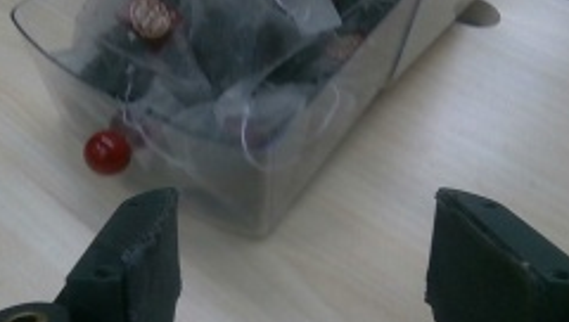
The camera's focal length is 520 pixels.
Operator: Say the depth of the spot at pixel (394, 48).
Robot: Estimated at 0.239 m.
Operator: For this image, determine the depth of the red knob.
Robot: Estimated at 0.187 m.
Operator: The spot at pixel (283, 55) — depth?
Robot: Looks like 0.232 m.
